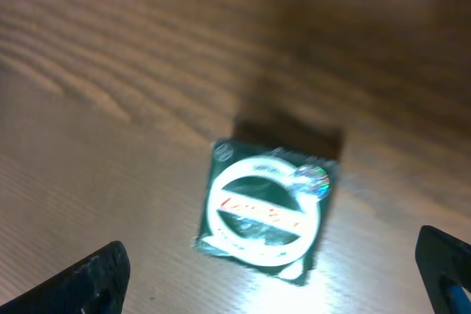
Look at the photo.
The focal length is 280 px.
By how much, and which way, is the green packet located at column 270, row 184 off to the side of the gripper, in mm? Reply in plain English. It comes to 3 mm to the right.
camera to the green packet located at column 270, row 184 distance pls
(Unit: mm) Reply in plain English. It's about 138 mm away.
